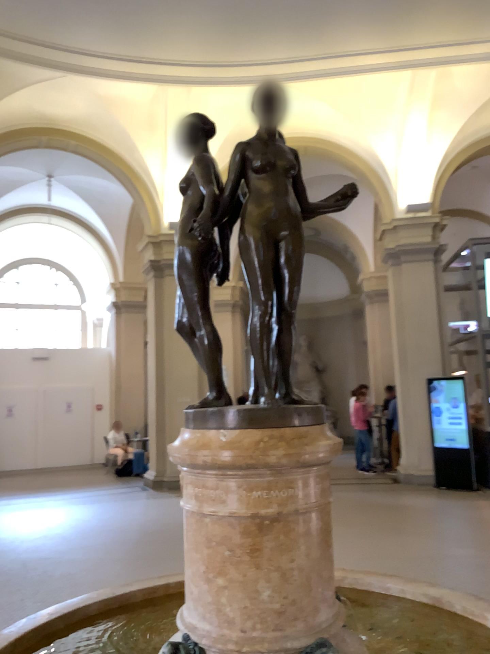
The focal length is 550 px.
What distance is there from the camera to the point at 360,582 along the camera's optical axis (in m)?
2.35

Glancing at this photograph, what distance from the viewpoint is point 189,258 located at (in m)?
1.68

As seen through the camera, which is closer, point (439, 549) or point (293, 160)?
point (293, 160)

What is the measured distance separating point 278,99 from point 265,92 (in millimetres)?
46

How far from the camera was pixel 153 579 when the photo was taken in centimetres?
236

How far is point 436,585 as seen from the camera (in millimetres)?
2150

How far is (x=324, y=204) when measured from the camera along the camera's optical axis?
1.86 meters

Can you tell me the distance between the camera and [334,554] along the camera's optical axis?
2.54m

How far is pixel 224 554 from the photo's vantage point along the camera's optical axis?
1473 millimetres

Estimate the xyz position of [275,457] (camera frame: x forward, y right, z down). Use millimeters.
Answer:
(1457, 79, 350)

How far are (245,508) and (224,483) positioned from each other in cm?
9

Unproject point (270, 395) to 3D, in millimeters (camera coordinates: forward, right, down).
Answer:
(1643, 73, 212)

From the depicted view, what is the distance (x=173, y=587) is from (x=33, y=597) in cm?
59

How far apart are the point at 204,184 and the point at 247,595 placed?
1.19 metres

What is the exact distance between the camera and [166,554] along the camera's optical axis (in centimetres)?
274

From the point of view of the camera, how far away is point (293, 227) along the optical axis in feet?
5.34

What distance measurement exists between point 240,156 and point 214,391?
72cm

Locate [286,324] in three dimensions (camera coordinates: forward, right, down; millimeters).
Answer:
(1645, 119, -2)

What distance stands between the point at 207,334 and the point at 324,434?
461 mm
